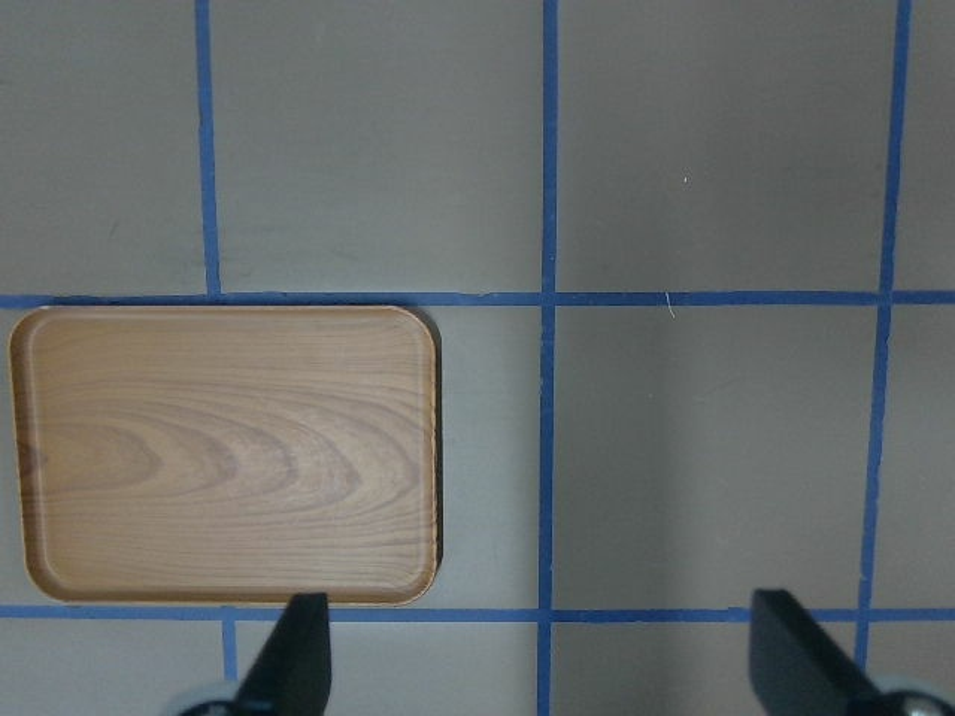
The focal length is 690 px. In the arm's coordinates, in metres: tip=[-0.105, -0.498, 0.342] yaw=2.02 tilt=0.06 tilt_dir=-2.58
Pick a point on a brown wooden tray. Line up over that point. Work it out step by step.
Brown wooden tray: pixel (230, 454)
Spot straight below the gripper: (505, 411)
Gap right in the picture ≈ -0.204 m
Gap up in the picture ≈ -0.027 m
Picture right, in the arm's axes = (cos(yaw), sin(yaw)) = (cos(2.02), sin(2.02)) = (-0.434, 0.901)
Picture up, in the arm's axes = (-sin(yaw), cos(yaw)) = (-0.901, -0.434)
Move = gap right × picture right + gap up × picture up = -0.204 × (-0.434, 0.901) + (-0.027) × (-0.901, -0.434) = (0.113, -0.172) m
New position = tip + move = (-0.105, -0.498) + (0.113, -0.172) = (0.008, -0.670) m
Length of the move = √(0.113² + (-0.172)²) = 0.206 m
Lined up to begin with (within 0.02 m)? 0.206 ≥ 0.02, so no
